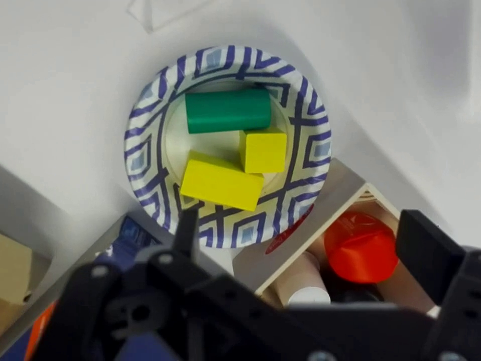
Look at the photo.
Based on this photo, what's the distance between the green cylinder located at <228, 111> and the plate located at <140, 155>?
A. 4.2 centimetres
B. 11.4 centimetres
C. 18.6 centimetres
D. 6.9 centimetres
D

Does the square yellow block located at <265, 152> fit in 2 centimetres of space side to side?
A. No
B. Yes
A

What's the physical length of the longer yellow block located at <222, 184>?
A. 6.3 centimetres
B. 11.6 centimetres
A

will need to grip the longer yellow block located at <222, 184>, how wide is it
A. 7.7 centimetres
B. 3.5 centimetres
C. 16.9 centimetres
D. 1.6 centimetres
B

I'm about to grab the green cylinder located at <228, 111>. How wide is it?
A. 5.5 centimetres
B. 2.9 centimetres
B

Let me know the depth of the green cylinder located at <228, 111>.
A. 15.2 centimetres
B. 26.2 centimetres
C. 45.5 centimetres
B

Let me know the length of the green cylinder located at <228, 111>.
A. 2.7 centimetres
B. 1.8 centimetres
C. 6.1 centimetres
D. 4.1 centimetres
C

